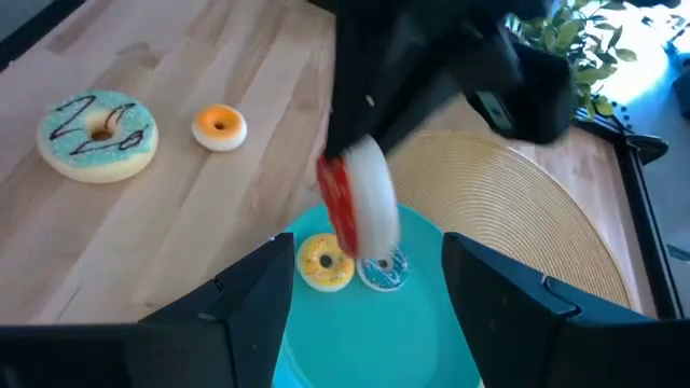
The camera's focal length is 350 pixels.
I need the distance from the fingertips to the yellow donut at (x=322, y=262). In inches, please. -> It's 7.4 inches.
